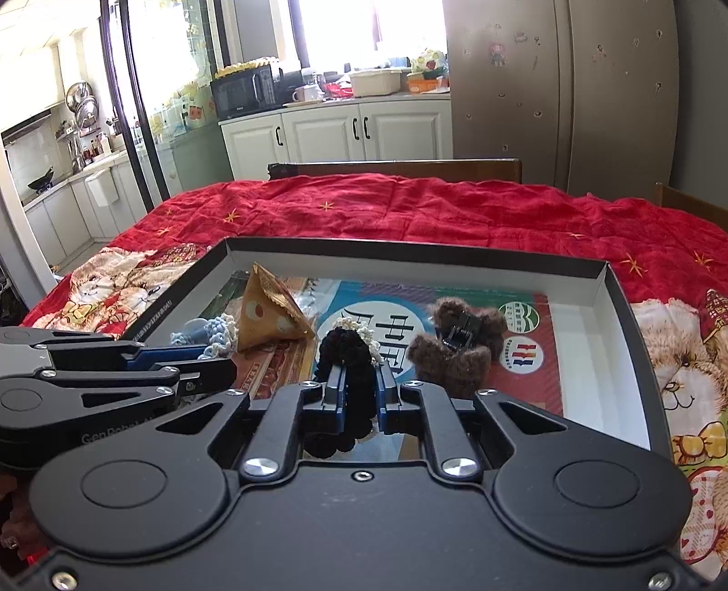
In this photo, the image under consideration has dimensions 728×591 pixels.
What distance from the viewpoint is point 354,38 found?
5.464 feet

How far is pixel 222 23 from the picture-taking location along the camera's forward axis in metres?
1.609

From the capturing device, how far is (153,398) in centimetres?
10.5

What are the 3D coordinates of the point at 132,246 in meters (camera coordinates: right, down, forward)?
(-0.345, -0.060, 0.423)

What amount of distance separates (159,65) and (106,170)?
1.119 m

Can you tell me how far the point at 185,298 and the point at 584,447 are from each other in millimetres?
276

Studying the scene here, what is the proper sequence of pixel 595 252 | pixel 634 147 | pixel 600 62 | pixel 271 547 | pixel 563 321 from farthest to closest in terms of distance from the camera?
pixel 634 147 > pixel 600 62 > pixel 595 252 > pixel 563 321 > pixel 271 547

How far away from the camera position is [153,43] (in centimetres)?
131.9

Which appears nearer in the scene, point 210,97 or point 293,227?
point 293,227

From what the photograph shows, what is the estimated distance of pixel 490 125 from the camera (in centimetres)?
104.0

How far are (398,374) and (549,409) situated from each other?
89mm

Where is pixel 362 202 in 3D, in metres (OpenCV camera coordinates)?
(0.001, -0.101, 0.402)

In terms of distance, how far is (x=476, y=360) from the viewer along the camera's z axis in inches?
6.20

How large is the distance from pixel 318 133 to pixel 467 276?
5.370ft

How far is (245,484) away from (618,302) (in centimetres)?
22.1

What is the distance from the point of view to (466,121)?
1067 mm

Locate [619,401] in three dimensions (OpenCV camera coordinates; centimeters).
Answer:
(14.1, 6.3, 13.7)

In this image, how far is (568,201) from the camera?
0.358 m

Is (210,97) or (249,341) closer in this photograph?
(249,341)

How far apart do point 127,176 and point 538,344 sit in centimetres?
273.5

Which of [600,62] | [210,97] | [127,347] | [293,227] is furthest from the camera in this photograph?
[210,97]

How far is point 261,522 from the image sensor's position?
4.1 cm

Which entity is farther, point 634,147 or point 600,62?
point 634,147
